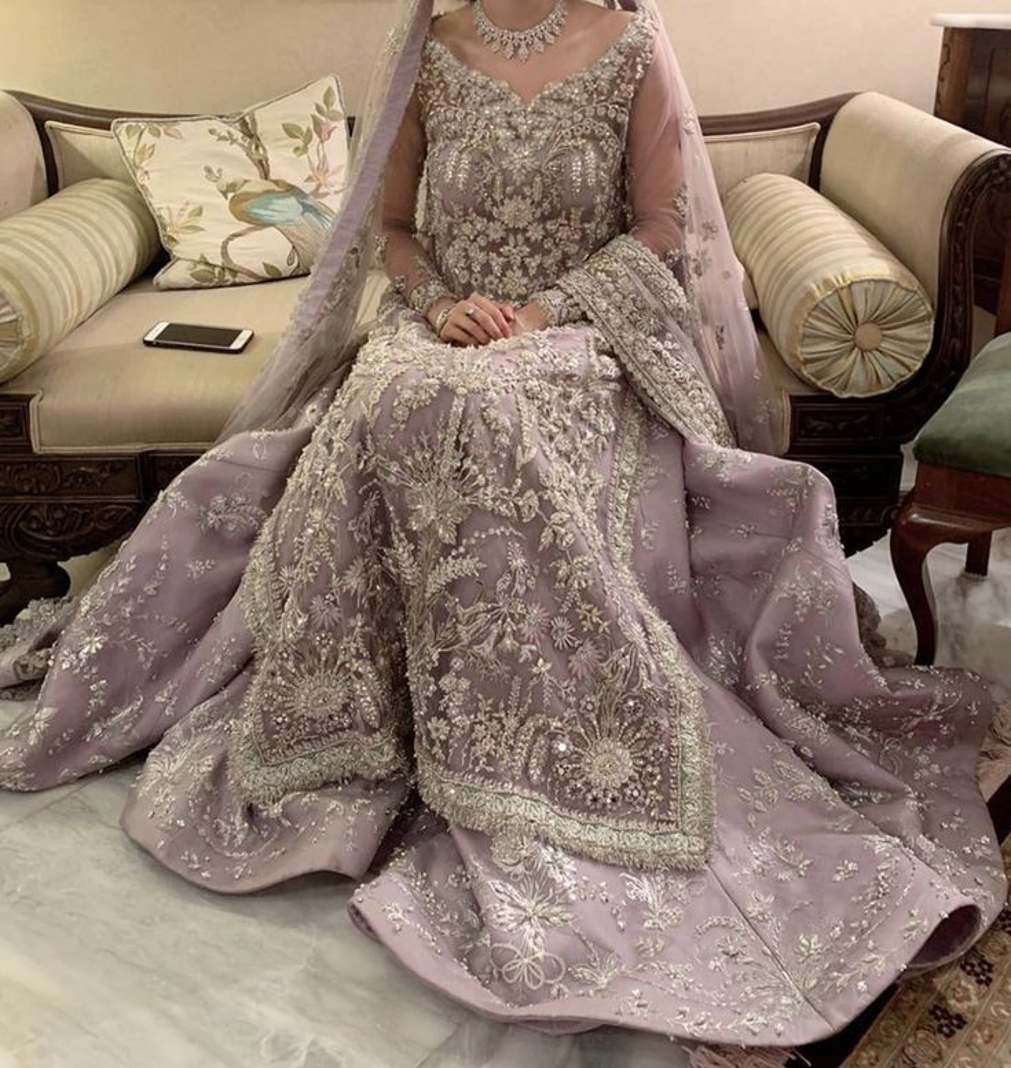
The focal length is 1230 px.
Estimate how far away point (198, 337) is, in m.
2.344
